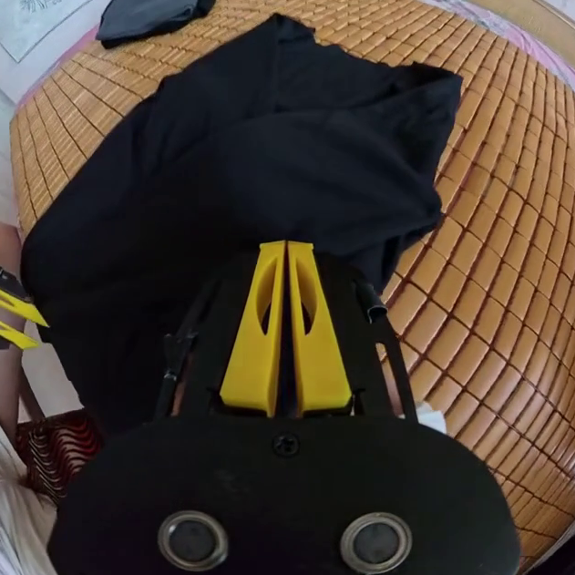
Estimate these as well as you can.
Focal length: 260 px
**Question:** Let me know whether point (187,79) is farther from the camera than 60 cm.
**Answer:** No

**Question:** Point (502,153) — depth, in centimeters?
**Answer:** 20.7 cm

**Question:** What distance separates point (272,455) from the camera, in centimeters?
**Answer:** 4.8 cm

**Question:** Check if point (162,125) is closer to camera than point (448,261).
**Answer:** No

